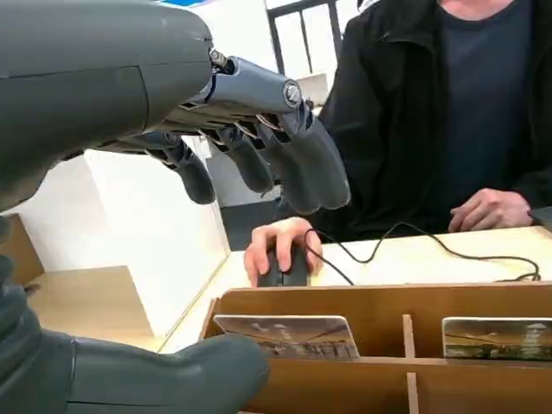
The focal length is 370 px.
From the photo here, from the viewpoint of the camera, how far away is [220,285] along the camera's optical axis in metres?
0.50

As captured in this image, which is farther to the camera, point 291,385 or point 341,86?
point 341,86

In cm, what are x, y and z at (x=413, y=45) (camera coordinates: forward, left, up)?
(58.2, -21.6, 25.4)

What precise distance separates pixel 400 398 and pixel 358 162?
1.809ft

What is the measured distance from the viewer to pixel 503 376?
0.13m

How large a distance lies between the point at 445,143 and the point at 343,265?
317mm

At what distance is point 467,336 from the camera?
0.13 m

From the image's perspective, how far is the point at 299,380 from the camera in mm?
162

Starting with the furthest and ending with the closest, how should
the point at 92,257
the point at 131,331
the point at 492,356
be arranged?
1. the point at 92,257
2. the point at 131,331
3. the point at 492,356

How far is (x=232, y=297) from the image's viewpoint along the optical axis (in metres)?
0.19

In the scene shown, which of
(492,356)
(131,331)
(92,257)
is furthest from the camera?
(92,257)

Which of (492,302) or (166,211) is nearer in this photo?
(492,302)

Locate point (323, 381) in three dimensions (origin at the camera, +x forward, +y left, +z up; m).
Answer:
(0.158, -0.020, -0.075)

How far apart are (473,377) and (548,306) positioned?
42mm

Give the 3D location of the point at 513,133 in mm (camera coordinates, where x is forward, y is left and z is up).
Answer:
(608, -390, 121)

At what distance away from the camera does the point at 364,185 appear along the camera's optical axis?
2.213 ft

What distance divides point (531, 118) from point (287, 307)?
59.5 cm

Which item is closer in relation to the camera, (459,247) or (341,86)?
(459,247)

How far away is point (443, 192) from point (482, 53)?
233 millimetres

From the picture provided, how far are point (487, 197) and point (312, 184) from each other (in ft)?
1.43

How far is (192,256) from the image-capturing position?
0.49m

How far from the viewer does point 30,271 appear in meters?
0.62

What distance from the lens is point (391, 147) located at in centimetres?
65.5
